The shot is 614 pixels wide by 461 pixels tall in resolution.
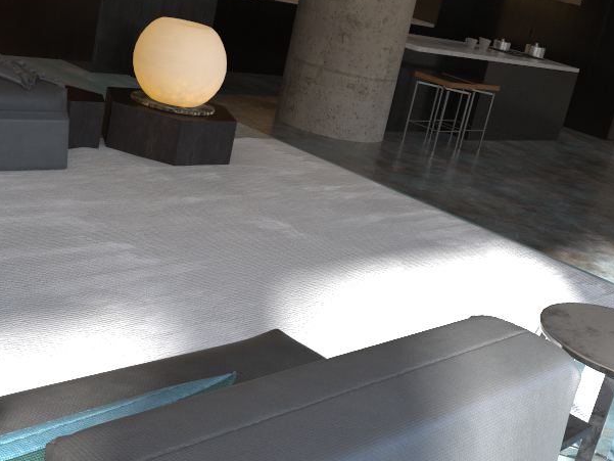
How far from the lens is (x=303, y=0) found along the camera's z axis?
8363 mm

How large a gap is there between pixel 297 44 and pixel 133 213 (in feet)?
16.6

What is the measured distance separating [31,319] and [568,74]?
9.62 metres

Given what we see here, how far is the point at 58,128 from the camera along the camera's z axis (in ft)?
13.0

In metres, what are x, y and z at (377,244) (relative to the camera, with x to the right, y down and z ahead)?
(0.31, 0.06, 3.95)

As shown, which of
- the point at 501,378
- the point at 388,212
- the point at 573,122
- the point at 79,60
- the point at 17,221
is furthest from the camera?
the point at 573,122

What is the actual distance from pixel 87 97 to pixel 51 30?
8.09 ft

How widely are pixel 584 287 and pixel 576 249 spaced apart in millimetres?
2545

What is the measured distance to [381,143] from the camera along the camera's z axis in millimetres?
8673

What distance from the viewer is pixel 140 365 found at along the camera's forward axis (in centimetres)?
172

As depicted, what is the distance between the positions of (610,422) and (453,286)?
51.7 inches

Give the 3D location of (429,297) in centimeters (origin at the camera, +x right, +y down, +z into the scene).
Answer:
(47, 26, 345)

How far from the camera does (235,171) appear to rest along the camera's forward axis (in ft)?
15.2

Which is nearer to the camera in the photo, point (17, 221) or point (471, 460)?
point (471, 460)

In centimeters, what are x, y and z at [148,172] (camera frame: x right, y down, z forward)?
(-73, -27, 429)

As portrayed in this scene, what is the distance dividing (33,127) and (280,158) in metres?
1.59

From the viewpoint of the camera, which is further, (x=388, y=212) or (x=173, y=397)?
(x=388, y=212)

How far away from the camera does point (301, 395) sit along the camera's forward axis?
1.03m

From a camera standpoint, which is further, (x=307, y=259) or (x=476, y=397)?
(x=307, y=259)

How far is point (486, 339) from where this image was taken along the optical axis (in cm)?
130

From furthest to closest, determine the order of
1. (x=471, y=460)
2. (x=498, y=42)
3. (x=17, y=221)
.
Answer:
(x=498, y=42)
(x=17, y=221)
(x=471, y=460)

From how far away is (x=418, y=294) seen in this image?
346 centimetres

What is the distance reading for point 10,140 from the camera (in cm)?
381
